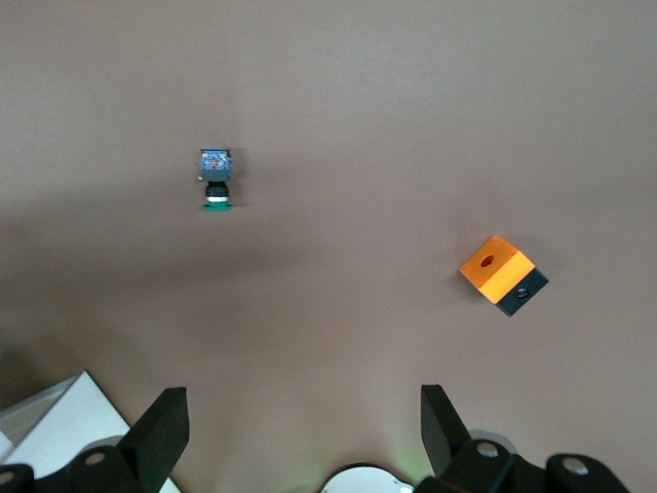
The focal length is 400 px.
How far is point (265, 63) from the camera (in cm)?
48.9
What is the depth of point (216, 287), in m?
0.578
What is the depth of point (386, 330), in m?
0.616
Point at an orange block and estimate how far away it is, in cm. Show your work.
Location: (498, 266)
Edge pixels: (477, 288), (516, 249)
Span in pixels = √((516 − 477)² + (288 − 249)²) = 55 px
Physical span ≈ 7.1 cm
Depth = focal length × physical span ÷ span in pixels = 400 × 7.1 ÷ 55 = 51.6 cm
